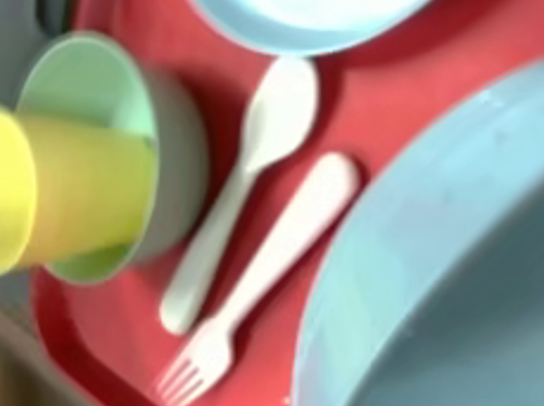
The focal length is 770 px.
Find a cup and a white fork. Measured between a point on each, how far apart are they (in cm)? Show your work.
Cup: pixel (48, 176), depth: about 32.8 cm
White fork: pixel (329, 188), depth: about 32.1 cm
Difference in the image plane: about 11.9 cm
Depth difference = 32.8 - 32.1 = 0.7 cm
Straight-line distance = sqrt(difference in the image plane^2 + depth difference^2) = sqrt(11.9^2 + 0.7^2) = 11.9 cm
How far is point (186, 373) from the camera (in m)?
0.383
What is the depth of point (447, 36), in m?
0.292
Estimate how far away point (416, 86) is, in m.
0.301
